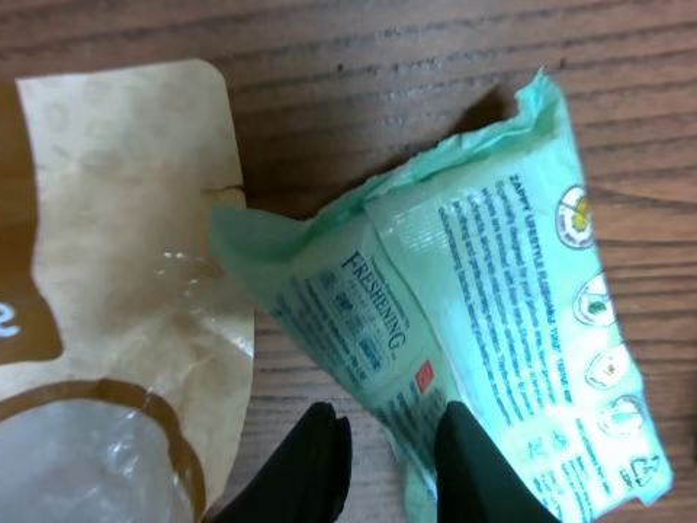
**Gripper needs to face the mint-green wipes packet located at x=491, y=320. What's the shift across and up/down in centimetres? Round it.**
right: 3 / up: 1

